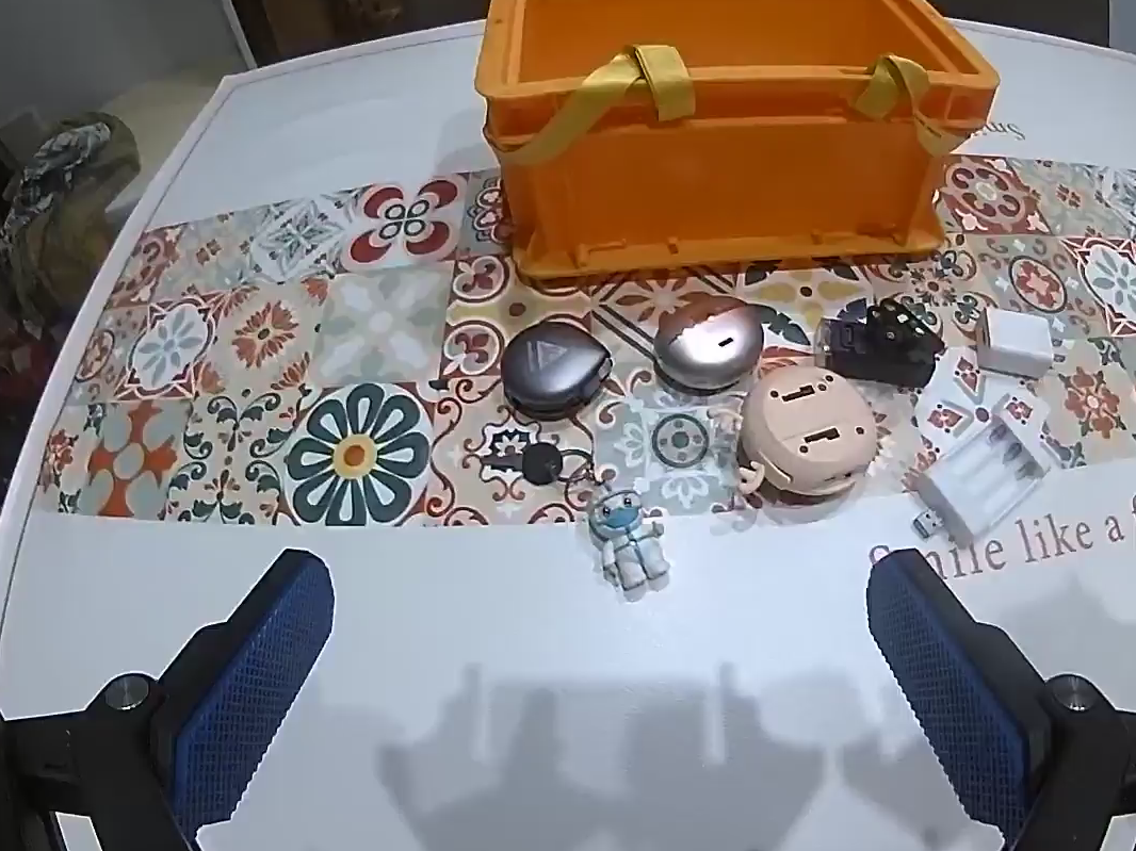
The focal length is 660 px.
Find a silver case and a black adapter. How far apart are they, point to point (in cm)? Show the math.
Silver case: at (710, 340), depth ≈ 35.0 cm
Black adapter: at (880, 340), depth ≈ 34.1 cm
Offset in the image plane ≈ 9.7 cm
Depth offset = 35.0 − 34.1 = 0.9 cm
Straight-line distance = √(offset in the image plane² + depth offset²) = √(9.7² + 0.9²) = 9.7 cm
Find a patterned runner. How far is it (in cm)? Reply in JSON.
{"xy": [353, 372], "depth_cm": 39.2}
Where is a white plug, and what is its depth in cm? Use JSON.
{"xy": [1013, 345], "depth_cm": 33.8}
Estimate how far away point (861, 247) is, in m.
0.399
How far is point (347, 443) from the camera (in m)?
0.361
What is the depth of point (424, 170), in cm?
50.6
